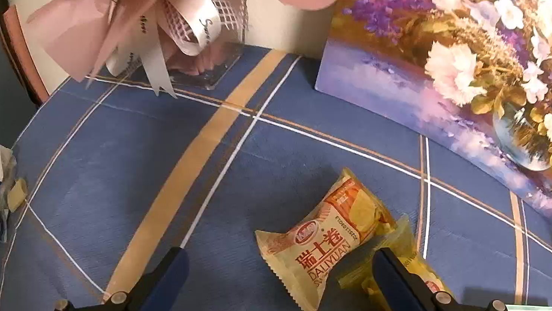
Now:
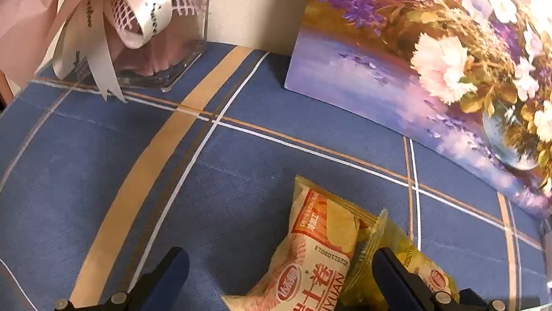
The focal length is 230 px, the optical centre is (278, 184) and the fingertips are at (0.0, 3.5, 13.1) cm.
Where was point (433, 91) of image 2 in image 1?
[446, 94]
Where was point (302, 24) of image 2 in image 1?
[329, 33]
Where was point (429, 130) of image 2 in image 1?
[443, 129]
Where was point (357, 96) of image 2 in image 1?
[379, 98]
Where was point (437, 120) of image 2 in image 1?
[450, 120]
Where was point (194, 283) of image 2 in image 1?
[233, 247]
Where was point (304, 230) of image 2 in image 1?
[332, 202]
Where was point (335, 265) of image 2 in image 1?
[346, 236]
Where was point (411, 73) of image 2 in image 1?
[425, 77]
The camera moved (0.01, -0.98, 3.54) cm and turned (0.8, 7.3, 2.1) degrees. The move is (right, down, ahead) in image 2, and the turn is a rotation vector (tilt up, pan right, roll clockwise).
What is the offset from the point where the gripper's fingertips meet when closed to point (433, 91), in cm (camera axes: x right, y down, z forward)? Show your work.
Same point in image 1: (446, 94)
Lens distortion: too large to triangulate
Estimated depth ≈ 18.7 cm
Right of the camera ≈ 16.3 cm
Down from the camera ≈ -9.8 cm
Offset = (right, down, depth) - fingertips = (16.3, -9.8, 18.7) - (0.0, 3.5, 13.1) = (16.3, -13.3, 5.6) cm
If I closed now, would that point be between the fingertips? no
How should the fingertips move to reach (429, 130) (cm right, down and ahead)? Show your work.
Same point in image 1: (443, 129)
Lens distortion: too large to triangulate
Estimated depth ≈ 21.9 cm
Right of the camera ≈ 17.4 cm
Down from the camera ≈ -6.3 cm
Offset = (right, down, depth) - fingertips = (17.4, -6.3, 21.9) - (0.0, 3.5, 13.1) = (17.4, -9.8, 8.8) cm
If I closed now, would that point be between the fingertips? no
